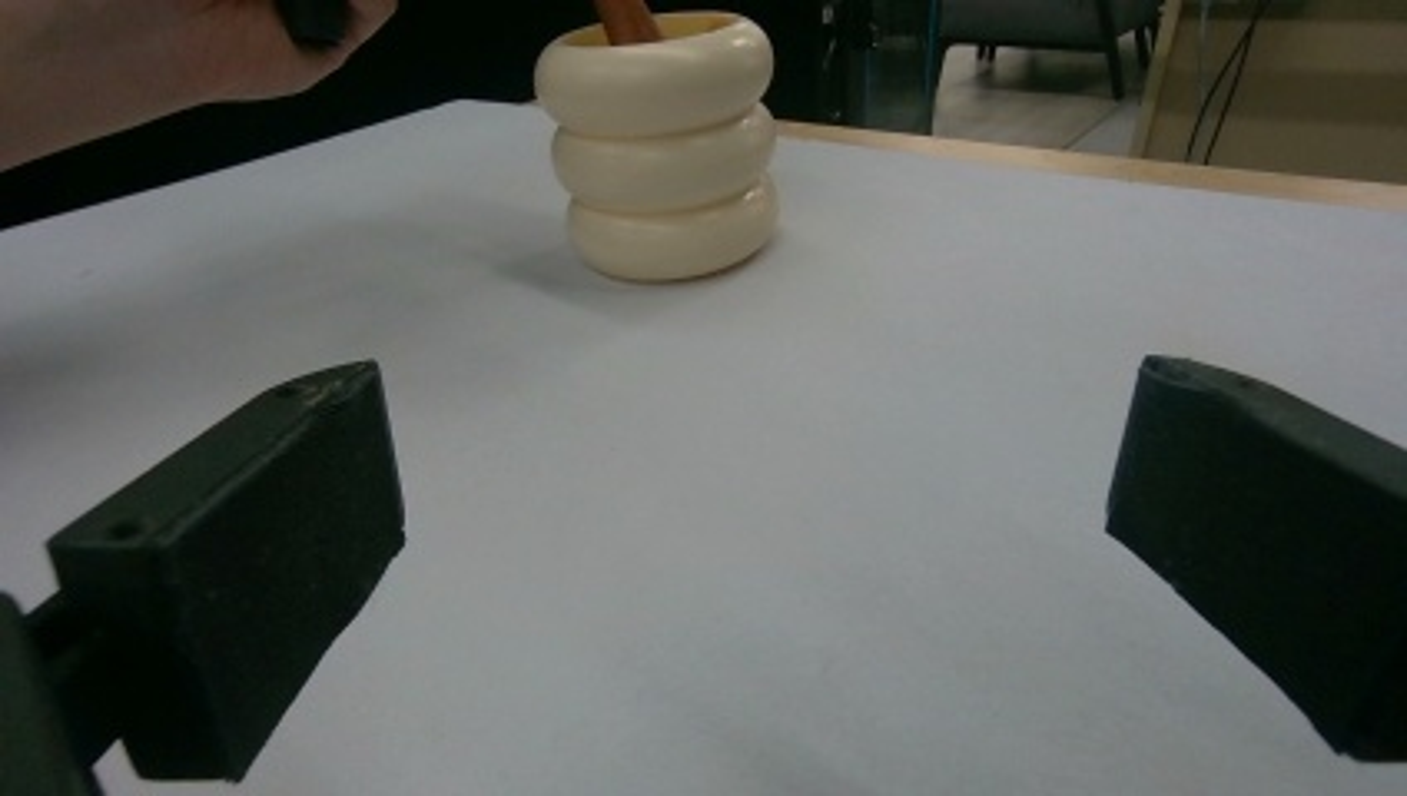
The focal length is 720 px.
- Looking at the picture, what's the actual width of the cup? [cm]
- My estimate is 10 centimeters.
- How far away does the cup sit from the point where this was shot? [cm]
- Somewhere near 29 centimeters.
